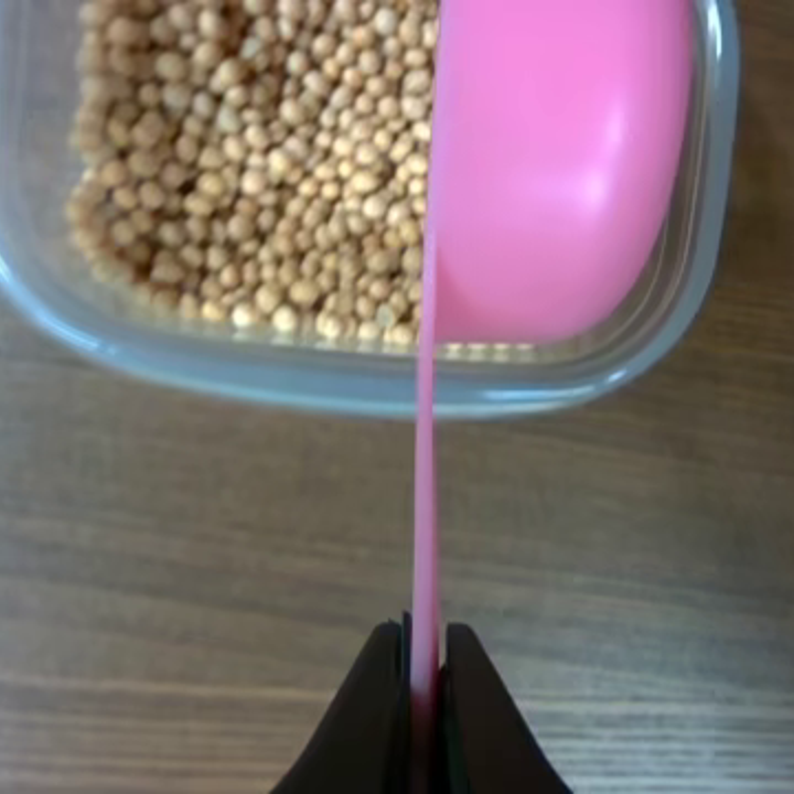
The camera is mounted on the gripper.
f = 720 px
Q: Compute the displacement from the fingertips to the pink scoop at (561,69) in the end-effector frame.
A) right: 1.7 cm; down: 7.1 cm; forward: 2.7 cm
B) right: 1.7 cm; up: 7.1 cm; forward: 2.7 cm
A: B
Q: Tell me whether the jaws would still fall short of the bowl at (14,36) once pushed 21 cm along their axis.
A) Yes
B) No
A: B
Q: is the bowl at (14,36) left of the jaws
A) No
B) Yes
A: B
